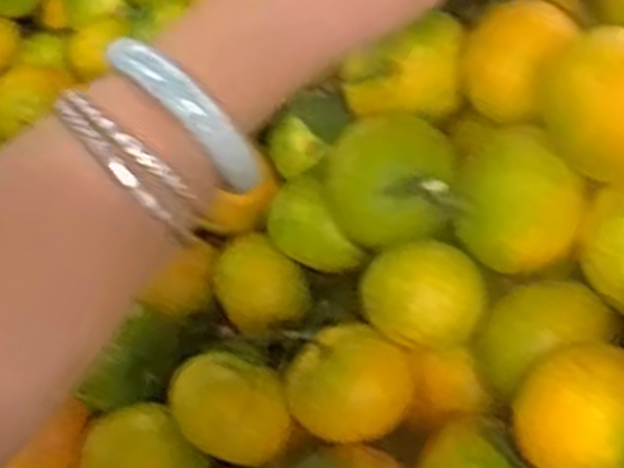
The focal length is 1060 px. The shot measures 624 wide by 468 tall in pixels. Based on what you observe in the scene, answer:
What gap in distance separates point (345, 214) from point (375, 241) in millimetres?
17

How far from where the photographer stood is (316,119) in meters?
0.502

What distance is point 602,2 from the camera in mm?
459

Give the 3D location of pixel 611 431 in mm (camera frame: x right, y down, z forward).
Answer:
(104, 68, 367)

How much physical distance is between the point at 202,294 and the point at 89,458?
9.8 cm

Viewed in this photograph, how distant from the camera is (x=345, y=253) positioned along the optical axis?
0.476 m

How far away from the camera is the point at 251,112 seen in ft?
1.207

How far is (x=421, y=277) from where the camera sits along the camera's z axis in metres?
0.419

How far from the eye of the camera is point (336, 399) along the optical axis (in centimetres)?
42.5

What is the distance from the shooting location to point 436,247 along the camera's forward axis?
0.426m

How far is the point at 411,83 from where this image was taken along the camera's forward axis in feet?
1.488

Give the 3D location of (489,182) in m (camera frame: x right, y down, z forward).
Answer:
(0.069, -0.020, 0.423)

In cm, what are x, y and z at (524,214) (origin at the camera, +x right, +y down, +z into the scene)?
(8.2, -0.7, 41.6)

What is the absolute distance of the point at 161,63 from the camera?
0.356m
